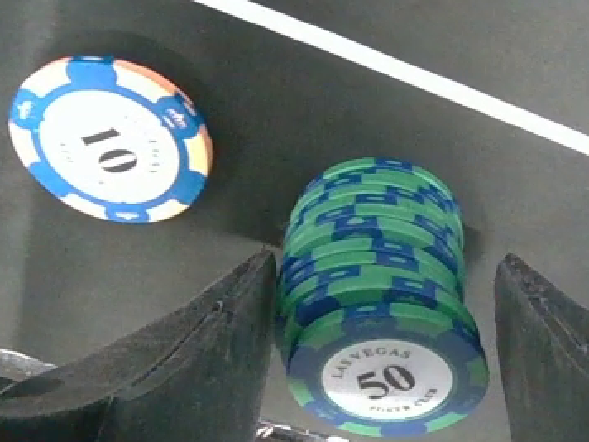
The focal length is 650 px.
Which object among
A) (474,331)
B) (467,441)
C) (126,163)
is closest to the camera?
(474,331)

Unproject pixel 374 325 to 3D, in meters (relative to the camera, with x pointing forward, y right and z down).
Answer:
(0.115, 0.014, 0.018)

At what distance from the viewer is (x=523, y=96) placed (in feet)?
0.416

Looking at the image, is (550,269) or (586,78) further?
(550,269)

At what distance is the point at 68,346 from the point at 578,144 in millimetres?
153

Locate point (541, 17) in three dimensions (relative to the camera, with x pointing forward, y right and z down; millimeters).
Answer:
(116, 47, -39)

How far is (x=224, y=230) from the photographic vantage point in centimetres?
16.3

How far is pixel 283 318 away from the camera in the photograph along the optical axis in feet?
0.422

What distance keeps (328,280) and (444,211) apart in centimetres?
3.3

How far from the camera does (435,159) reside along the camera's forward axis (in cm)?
14.0

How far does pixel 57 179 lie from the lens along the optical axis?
0.146 meters

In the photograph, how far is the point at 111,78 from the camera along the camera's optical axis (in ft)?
0.420

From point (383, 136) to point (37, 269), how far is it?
0.328ft

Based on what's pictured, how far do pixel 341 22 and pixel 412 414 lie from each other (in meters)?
0.079

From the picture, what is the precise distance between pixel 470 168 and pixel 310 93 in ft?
0.128

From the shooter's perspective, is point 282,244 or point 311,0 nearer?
point 311,0

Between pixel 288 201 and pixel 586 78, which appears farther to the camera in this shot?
pixel 288 201

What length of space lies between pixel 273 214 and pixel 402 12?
0.059m

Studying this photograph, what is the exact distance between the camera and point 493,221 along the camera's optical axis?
14.9 centimetres

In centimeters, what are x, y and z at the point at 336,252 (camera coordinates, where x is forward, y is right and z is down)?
(12.5, 0.8, 0.6)

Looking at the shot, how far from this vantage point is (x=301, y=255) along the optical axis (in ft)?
0.430

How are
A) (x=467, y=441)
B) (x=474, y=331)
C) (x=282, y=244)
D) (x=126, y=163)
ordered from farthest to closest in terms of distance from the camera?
(x=467, y=441) > (x=282, y=244) > (x=126, y=163) > (x=474, y=331)

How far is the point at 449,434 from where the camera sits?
0.686 ft
